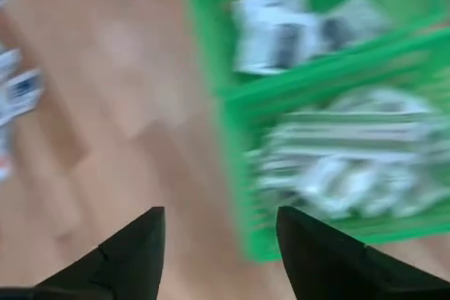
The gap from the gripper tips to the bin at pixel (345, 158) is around 0.12 m.
